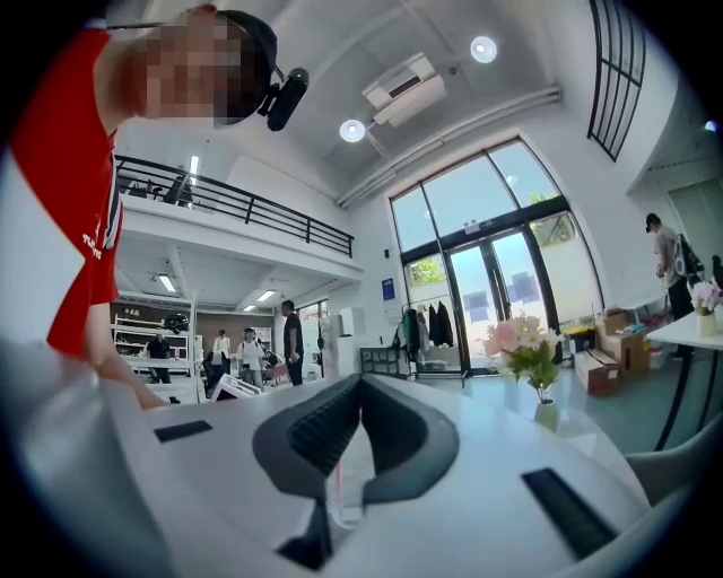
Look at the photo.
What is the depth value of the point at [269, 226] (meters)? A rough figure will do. About 2.91m
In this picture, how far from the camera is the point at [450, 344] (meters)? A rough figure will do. About 2.56m
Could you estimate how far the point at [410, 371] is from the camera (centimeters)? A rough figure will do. About 305cm
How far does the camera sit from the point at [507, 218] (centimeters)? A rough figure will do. About 234cm
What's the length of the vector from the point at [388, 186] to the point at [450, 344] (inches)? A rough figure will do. About 150in
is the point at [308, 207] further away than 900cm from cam No
